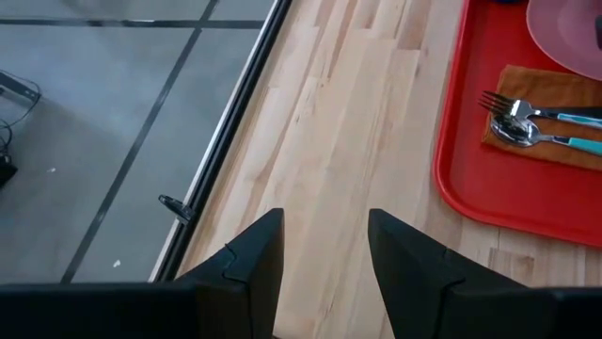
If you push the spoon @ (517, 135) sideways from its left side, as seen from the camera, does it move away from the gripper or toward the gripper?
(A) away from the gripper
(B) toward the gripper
(A)

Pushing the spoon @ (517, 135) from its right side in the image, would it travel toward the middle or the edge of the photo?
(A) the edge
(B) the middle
(B)

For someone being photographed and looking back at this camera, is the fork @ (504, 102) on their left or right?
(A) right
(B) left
(B)

